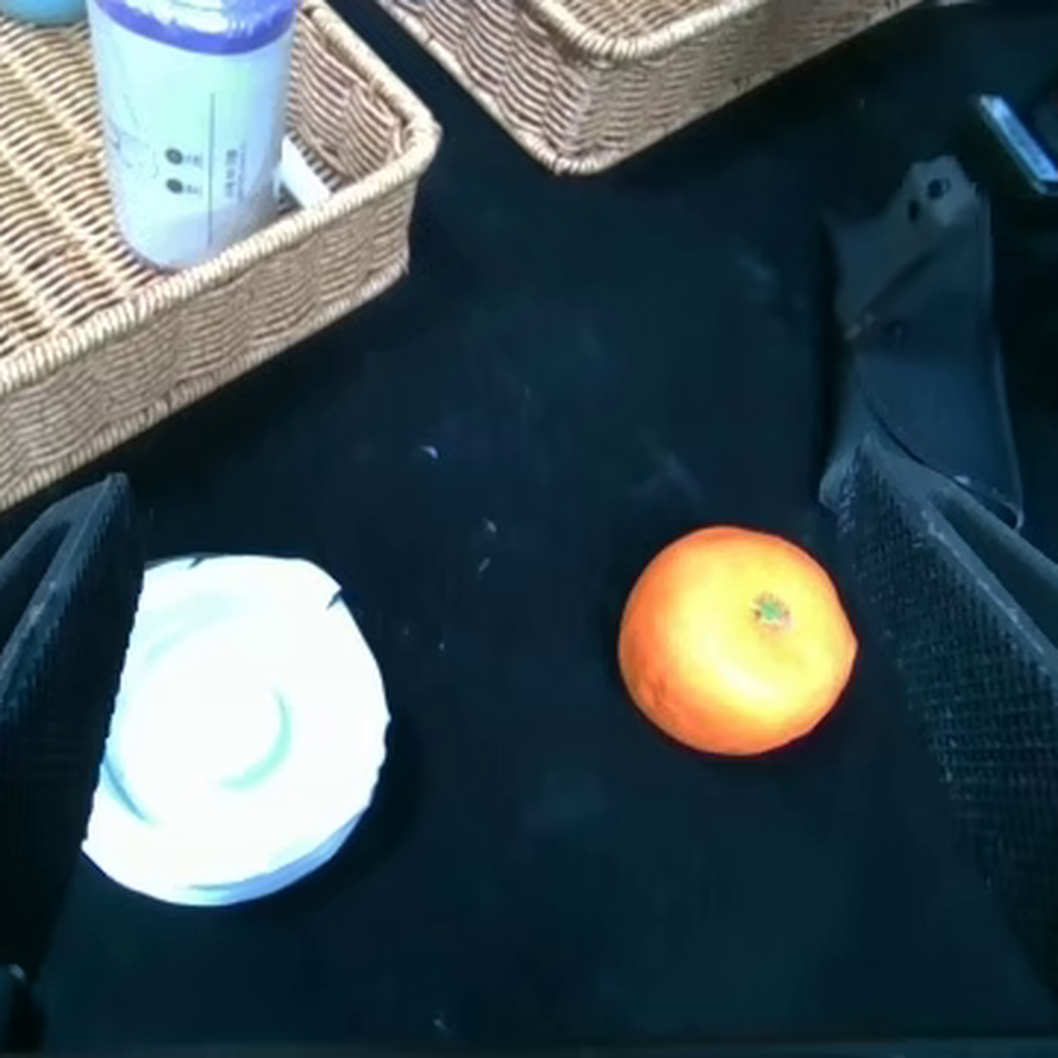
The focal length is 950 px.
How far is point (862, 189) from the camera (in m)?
0.470
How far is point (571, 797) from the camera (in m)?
0.312
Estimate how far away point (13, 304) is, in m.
0.354
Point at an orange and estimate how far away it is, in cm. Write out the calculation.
Location: (736, 627)
Opposite edges: (653, 560), (815, 722)
Size in the image = sqrt((815 - 653)**2 + (722 - 560)**2) = 229 px
Actual size ~ 7.1 cm
Distance from the camera = focal length * actual size / size in the image = 950 * 7.1 / 229 = 29.5 cm
